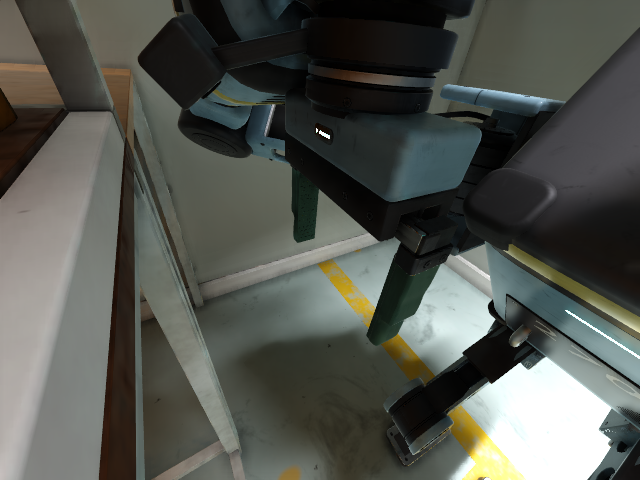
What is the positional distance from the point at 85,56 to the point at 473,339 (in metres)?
1.345

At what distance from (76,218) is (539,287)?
11.04 inches

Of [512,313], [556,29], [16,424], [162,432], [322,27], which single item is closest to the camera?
[16,424]

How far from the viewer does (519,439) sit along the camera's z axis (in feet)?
2.608

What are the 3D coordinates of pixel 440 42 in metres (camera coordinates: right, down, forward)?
(0.046, -0.075, 0.094)

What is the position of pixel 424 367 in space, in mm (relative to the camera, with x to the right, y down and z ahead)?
(404, 493, 957)

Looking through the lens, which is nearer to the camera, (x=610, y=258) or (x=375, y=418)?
(x=610, y=258)

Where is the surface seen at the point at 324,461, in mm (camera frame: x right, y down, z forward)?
(13, 638, 713)

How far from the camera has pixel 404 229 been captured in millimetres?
111

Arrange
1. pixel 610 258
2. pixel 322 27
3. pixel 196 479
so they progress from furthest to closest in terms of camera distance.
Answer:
pixel 196 479 → pixel 610 258 → pixel 322 27

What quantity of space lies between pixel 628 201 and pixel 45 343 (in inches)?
9.42

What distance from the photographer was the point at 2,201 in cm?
7.9

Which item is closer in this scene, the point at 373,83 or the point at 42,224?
the point at 42,224

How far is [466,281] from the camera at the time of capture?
136.2 cm

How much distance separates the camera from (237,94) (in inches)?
6.62

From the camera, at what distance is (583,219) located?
0.467ft

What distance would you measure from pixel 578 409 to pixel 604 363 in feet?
3.455

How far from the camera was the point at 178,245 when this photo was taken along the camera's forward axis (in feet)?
2.888

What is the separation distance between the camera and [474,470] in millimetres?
724

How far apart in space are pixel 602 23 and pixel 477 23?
0.423 m

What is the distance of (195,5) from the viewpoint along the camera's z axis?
0.399 ft

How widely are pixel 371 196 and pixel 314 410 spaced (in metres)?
0.911

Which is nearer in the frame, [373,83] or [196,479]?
[373,83]
